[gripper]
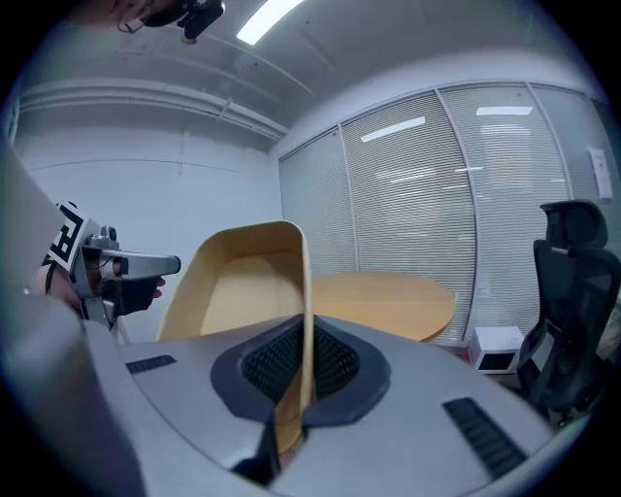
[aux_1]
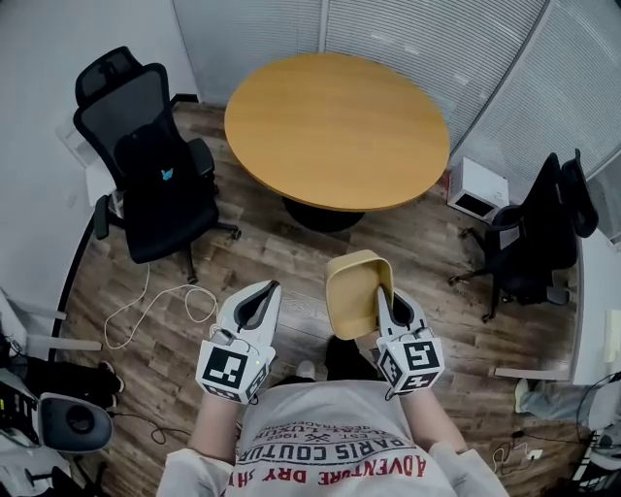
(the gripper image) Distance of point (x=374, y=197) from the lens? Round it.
4 feet
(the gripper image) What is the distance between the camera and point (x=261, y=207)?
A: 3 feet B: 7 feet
B
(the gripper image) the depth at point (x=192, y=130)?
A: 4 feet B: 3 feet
A
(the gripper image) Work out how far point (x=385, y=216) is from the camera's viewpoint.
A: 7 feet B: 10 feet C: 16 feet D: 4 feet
D
